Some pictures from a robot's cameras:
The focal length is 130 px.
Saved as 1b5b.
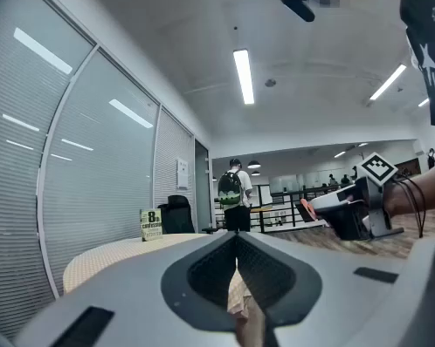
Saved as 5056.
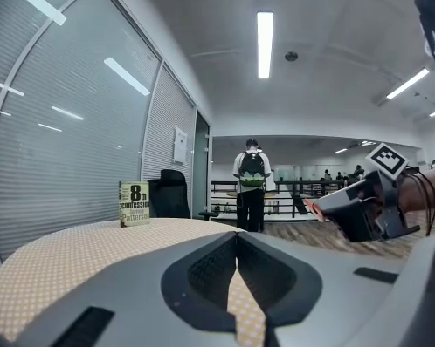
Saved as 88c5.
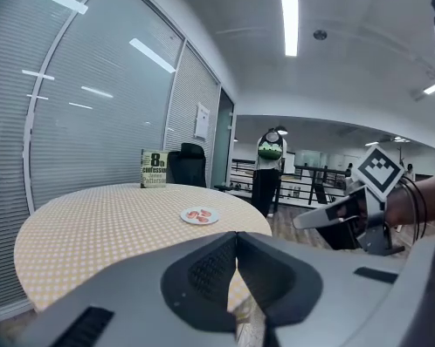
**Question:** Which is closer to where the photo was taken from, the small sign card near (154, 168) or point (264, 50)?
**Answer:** small sign card near (154, 168)

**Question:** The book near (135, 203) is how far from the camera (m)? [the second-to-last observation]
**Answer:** 0.70

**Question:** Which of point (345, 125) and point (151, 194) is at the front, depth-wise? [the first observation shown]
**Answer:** point (151, 194)

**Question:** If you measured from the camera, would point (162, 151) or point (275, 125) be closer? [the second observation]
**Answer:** point (162, 151)

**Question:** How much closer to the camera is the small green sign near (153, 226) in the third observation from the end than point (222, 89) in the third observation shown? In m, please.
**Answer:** 1.26

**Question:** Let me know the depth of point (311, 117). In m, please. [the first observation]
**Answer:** 2.98

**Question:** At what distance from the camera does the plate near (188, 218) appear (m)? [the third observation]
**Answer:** 0.48

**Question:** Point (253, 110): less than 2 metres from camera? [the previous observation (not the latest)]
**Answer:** no

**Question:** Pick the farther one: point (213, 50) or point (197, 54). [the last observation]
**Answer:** point (213, 50)

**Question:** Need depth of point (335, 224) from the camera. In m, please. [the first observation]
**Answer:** 0.19

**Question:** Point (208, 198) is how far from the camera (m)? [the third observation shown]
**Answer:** 0.76

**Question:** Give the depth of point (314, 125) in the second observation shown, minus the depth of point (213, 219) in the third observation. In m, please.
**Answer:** 2.17

